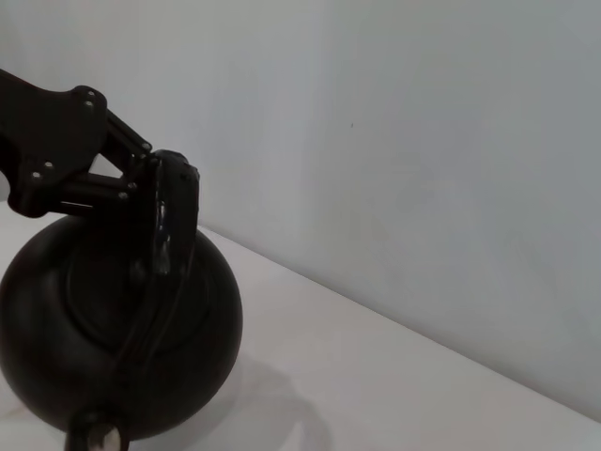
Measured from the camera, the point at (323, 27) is 45 cm away.
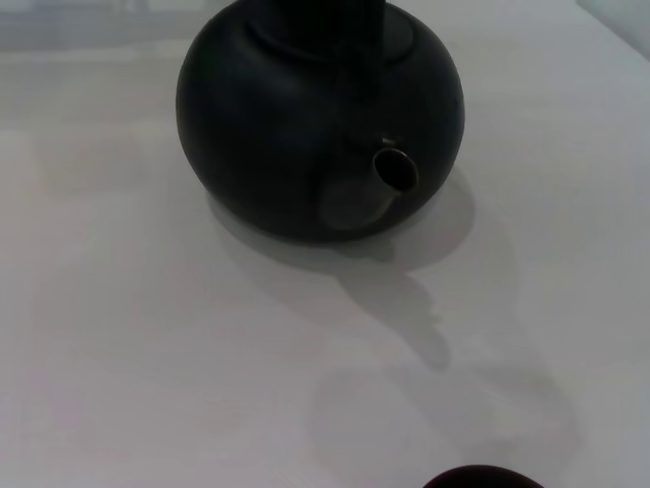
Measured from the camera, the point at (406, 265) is 29 cm away.
